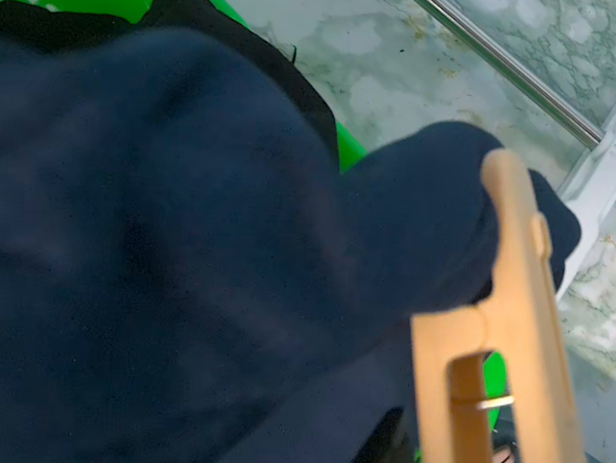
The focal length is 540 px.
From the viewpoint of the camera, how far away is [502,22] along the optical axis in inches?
15.03

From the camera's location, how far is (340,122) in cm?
38.9

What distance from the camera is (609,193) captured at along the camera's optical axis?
317 mm

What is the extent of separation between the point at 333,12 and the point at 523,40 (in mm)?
145

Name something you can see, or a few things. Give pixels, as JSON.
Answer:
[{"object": "pin", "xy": [471, 401]}]

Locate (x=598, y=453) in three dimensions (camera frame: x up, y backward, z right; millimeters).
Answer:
(-139, -340, 186)

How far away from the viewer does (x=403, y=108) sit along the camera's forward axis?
15.12 inches

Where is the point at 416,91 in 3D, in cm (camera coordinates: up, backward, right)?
(9.3, -38.4, 7.5)

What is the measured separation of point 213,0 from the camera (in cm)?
30.3

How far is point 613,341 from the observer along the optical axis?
0.344m

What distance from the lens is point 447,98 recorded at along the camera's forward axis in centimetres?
38.0

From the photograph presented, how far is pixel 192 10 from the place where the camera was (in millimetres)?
271
